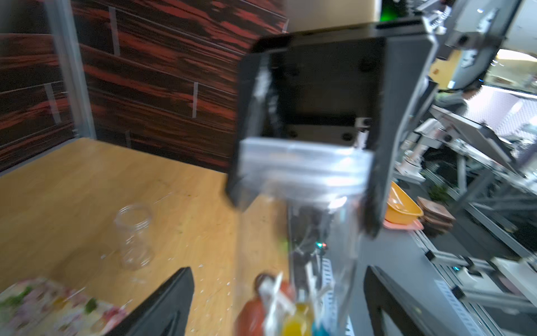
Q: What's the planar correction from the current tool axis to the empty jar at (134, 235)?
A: 24.6 centimetres left and 15.6 centimetres down
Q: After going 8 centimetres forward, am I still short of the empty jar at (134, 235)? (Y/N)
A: Y
